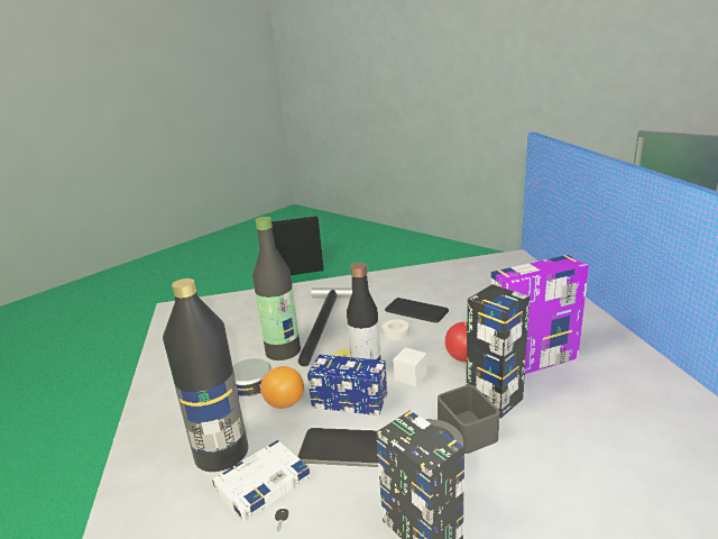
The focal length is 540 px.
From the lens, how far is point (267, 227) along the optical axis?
1.044 m

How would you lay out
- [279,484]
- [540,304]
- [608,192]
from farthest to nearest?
1. [608,192]
2. [540,304]
3. [279,484]

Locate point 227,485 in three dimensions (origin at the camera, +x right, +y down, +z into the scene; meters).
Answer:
(-0.194, 0.320, 0.804)

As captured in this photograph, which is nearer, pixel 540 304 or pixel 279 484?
pixel 279 484

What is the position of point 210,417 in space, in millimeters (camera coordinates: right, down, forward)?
(-223, 222, 818)

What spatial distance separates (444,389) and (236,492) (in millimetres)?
415

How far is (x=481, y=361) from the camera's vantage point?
90.4 cm

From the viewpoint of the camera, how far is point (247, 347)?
119.6cm

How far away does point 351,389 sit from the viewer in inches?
37.04

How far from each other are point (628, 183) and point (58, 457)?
2099 millimetres

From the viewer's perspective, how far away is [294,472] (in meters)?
0.817

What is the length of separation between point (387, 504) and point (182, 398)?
1.112 ft

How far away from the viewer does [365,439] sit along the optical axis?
886 millimetres

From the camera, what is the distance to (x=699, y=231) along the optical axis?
90.9 cm

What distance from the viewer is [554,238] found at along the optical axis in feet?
4.581

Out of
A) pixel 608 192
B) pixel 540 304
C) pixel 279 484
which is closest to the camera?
pixel 279 484

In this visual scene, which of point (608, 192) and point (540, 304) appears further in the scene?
point (608, 192)

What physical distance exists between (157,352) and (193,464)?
0.395 meters

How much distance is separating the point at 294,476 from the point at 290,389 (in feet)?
0.590

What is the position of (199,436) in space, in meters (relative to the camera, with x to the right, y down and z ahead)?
(-0.244, 0.255, 0.833)

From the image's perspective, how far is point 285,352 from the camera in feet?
3.710

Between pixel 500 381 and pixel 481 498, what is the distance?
196 mm
